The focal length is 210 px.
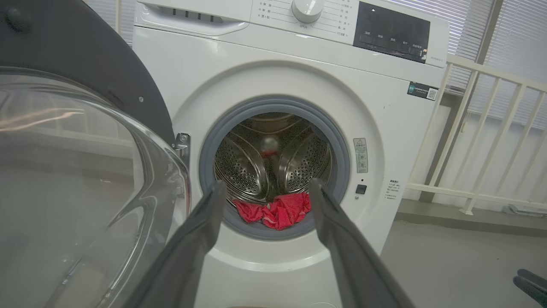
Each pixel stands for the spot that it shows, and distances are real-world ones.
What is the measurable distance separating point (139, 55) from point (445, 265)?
1424 millimetres

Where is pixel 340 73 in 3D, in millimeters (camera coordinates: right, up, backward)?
(122, 169, -383)

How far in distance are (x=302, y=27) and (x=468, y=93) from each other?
4.951ft

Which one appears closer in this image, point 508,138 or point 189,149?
point 189,149

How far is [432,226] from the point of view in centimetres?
136.8

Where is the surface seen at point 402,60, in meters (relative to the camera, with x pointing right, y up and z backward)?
(0.239, 0.195, -0.380)

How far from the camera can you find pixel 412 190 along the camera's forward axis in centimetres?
158.3

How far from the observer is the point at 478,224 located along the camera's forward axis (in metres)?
1.353

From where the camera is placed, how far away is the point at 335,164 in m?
0.463

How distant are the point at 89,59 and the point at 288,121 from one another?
0.590 m

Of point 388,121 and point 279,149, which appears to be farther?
point 279,149

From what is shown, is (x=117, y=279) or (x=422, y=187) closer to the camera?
(x=117, y=279)

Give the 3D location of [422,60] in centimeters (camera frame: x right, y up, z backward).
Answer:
(27.8, 19.9, -38.2)

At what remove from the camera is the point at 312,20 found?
14.03 inches

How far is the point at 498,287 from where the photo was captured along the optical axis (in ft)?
2.879

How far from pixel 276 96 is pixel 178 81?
0.182m

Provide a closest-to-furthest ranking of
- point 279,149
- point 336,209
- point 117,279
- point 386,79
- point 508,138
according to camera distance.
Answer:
point 336,209 → point 117,279 → point 386,79 → point 279,149 → point 508,138

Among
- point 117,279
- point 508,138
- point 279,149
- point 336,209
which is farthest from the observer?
point 508,138

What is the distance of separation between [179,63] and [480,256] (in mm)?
1651

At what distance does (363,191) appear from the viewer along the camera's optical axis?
0.471 metres

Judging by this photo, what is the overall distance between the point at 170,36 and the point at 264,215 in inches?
16.89

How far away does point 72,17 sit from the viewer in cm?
18.1

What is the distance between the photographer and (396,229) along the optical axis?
4.109 ft
